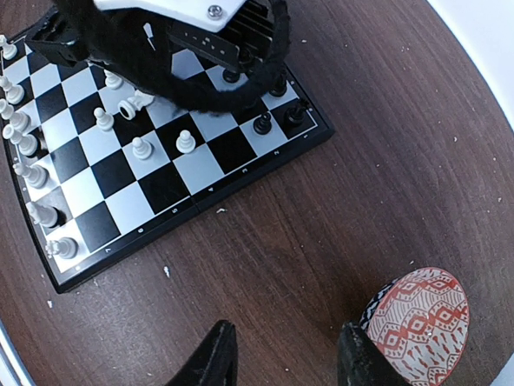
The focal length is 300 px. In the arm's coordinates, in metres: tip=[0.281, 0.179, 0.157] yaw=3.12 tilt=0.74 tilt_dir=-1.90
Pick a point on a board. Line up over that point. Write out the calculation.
Board: at (116, 201)
Going straight down, the gripper lands at: (239, 291)
Offset right in the image ≈ -0.101 m
Offset up in the image ≈ 0.068 m
Image right, in the arm's axes = (cos(yaw), sin(yaw)) = (cos(3.12), sin(3.12)) = (-1.000, 0.022)
Image up, in the arm's axes = (-sin(yaw), cos(yaw)) = (-0.022, -1.000)
Move = offset right * image right + offset up * image up = -0.101 * (-1.000, 0.022) + 0.068 * (-0.022, -1.000) = (0.100, -0.070) m
New position = tip + move = (0.281, 0.179) + (0.100, -0.070) = (0.381, 0.109) m
Length of the move = sqrt(0.100^2 + (-0.070)^2) = 0.122 m
Lined up before moving (within 0.02 m)? 0.122 >= 0.02, so no
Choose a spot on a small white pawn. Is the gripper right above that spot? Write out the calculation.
Small white pawn: at (105, 120)
Going straight down, the gripper lands at: (239, 291)
Offset right in the image ≈ -0.120 m
Offset up in the image ≈ 0.131 m
Image right, in the arm's axes = (cos(yaw), sin(yaw)) = (cos(3.12), sin(3.12)) = (-1.000, 0.022)
Image up, in the arm's axes = (-sin(yaw), cos(yaw)) = (-0.022, -1.000)
Move = offset right * image right + offset up * image up = -0.120 * (-1.000, 0.022) + 0.131 * (-0.022, -1.000) = (0.117, -0.134) m
New position = tip + move = (0.281, 0.179) + (0.117, -0.134) = (0.398, 0.045) m
Length of the move = sqrt(0.117^2 + (-0.134)^2) = 0.178 m
Lined up (within 0.02 m)? 0.178 >= 0.02, so no
